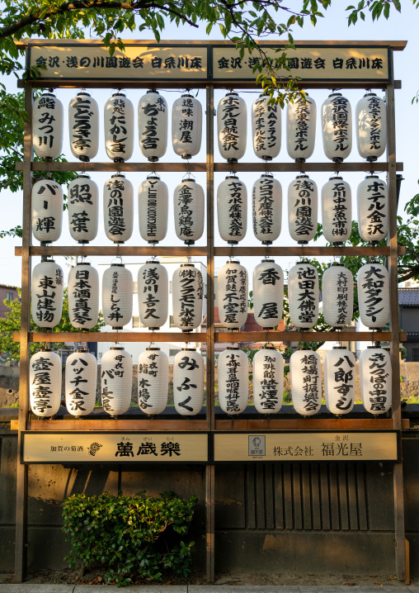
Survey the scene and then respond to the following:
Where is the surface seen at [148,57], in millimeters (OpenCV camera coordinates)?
(-856, -3372, 6980)

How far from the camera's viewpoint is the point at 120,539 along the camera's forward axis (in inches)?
242

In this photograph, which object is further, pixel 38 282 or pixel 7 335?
pixel 7 335

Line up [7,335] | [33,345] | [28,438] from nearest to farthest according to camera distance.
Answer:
[28,438] → [33,345] → [7,335]

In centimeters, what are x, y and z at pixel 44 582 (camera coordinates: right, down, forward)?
(-214, 372, 643)

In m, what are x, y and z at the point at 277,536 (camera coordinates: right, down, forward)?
(0.93, 3.28, 6.77)

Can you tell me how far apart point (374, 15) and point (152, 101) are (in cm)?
315

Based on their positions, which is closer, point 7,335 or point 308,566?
point 308,566

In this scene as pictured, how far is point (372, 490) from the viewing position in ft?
22.6

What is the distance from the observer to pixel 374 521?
6.79m

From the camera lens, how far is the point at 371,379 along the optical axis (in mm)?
6664

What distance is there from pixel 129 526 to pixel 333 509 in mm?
2791

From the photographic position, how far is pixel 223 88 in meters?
7.11

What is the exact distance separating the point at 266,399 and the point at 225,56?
4810mm

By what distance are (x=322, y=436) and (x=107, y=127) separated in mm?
5111

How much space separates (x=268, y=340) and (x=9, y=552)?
4647mm

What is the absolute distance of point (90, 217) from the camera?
6770 millimetres

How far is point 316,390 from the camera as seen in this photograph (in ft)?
21.7

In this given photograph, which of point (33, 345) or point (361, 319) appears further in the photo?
point (33, 345)

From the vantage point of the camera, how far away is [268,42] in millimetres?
6914

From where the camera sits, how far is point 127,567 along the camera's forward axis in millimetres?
6172

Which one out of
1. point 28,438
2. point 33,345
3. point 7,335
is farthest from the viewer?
point 7,335

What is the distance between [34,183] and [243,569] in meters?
6.09
